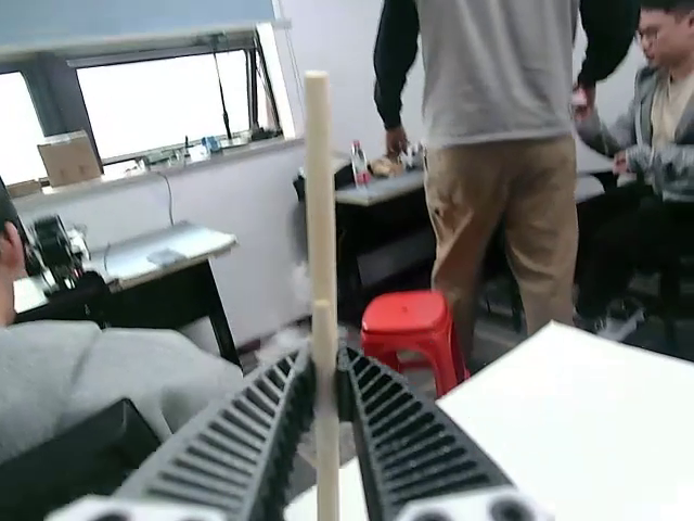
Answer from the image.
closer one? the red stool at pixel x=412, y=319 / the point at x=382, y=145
The red stool at pixel x=412, y=319.
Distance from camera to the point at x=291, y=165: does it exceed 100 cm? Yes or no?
Yes.
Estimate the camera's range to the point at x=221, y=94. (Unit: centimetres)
230.9 cm.
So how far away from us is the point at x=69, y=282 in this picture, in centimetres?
107.0 cm.
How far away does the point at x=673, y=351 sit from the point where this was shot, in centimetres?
166.2 cm.
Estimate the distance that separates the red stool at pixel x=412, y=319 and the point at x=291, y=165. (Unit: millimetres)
1141 mm.
